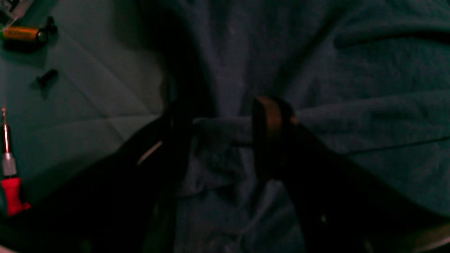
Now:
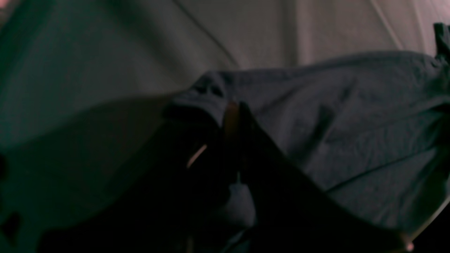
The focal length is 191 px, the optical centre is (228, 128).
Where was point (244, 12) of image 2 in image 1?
out of view
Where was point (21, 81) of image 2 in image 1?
out of view
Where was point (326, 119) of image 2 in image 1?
[336, 22]
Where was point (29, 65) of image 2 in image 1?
out of view
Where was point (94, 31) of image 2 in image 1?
out of view
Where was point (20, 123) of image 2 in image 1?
[80, 11]
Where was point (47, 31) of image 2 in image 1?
out of view
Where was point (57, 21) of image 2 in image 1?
out of view
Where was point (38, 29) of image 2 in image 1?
out of view
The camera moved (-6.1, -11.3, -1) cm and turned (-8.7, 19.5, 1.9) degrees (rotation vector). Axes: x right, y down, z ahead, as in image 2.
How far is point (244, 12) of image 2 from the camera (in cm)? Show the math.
Same point in image 1: out of view, so can't triangulate
Depth ≈ 15.1 cm
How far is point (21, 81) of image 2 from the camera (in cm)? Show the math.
Same point in image 1: out of view, so can't triangulate
Depth ≈ 10.2 cm
